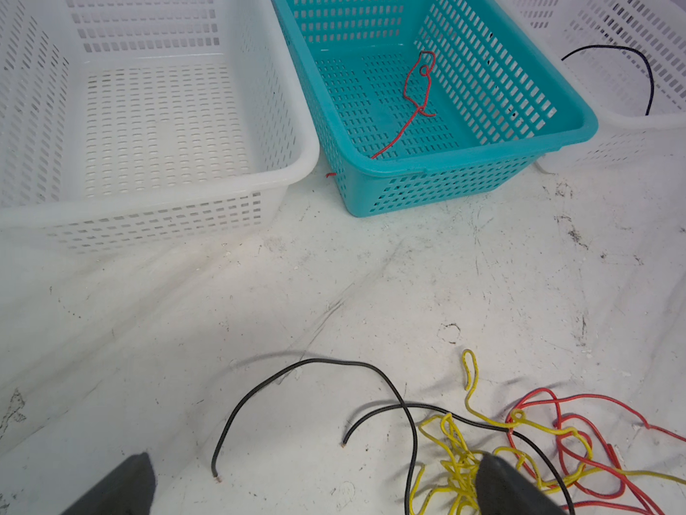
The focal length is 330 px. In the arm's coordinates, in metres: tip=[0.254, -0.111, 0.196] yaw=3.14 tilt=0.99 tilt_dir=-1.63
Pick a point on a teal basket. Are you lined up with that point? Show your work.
Teal basket: pixel (503, 102)
Spot straight below the gripper: (294, 488)
Offset right in the picture ≈ 0.233 m
Offset up in the picture ≈ 0.365 m
Picture right, in the arm's axes = (cos(yaw), sin(yaw)) = (cos(3.14), sin(3.14)) = (-1.000, 0.002)
Picture up, in the arm's axes = (-sin(yaw), cos(yaw)) = (-0.002, -1.000)
Move = offset right · picture right + offset up · picture up = 0.233 · (-1.000, 0.002) + 0.365 · (-0.002, -1.000) = (-0.234, -0.365) m
Goal = tip + move = (0.254, -0.111) + (-0.234, -0.365) = (0.020, -0.476) m
Length of the move = √((-0.234)² + (-0.365)²) = 0.434 m
Lined up (within 0.02 m)? 0.434 ≥ 0.02, so no
